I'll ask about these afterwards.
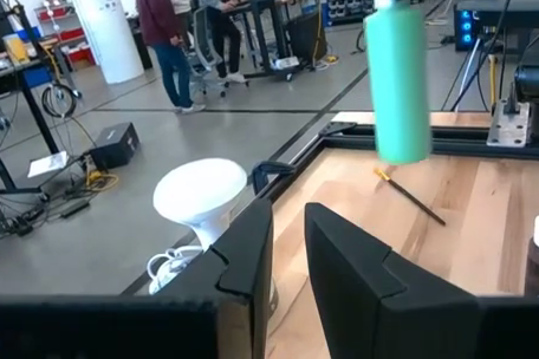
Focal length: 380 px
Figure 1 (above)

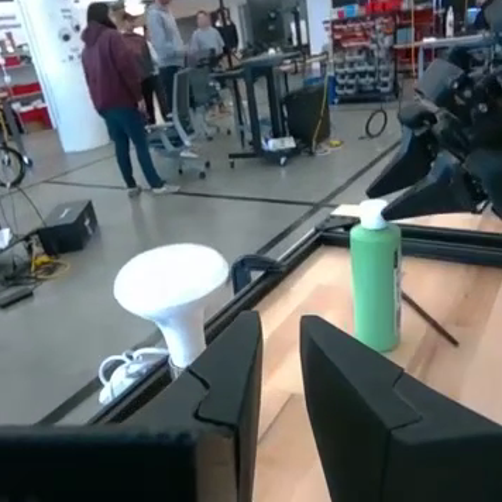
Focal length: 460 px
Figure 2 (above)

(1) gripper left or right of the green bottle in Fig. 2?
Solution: left
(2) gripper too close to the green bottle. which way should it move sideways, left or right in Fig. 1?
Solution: left
